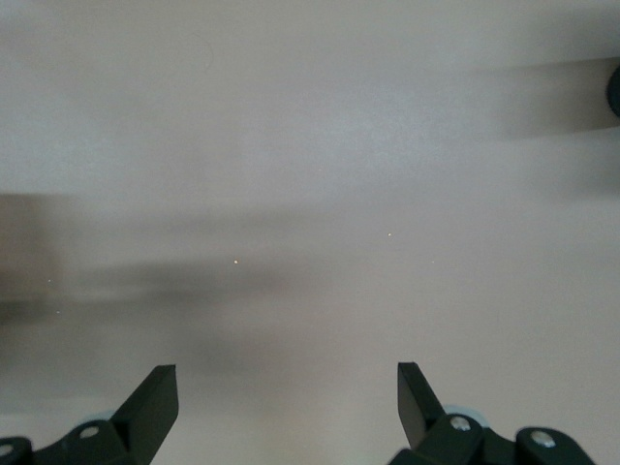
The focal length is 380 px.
<question>For this image, determine the depth of the spot at pixel [22, 153]. Report lengths in millimeters. Answer in a sentence.</question>
<answer>It's about 578mm away.</answer>
<question>Find the depth of the spot at pixel [381, 320]. Report lengths in millimeters. Tell me briefly.</question>
<answer>Around 608mm.</answer>
<question>Which one is deeper in the image, the spot at pixel [512, 48] or the spot at pixel [24, 309]? Answer in a sentence.</question>
<answer>It would be the spot at pixel [24, 309].</answer>
<question>Let me know how far beyond the spot at pixel [139, 439] the spot at pixel [61, 345] sits along the viewing direction. Report lengths in millimeters. Tell me briefly.</question>
<answer>by 512mm</answer>
<question>Tell me how far into the scene the spot at pixel [599, 92] sits, measured from the camera. Report lengths in millimeters. Answer in a sentence.</question>
<answer>That's 540mm.</answer>
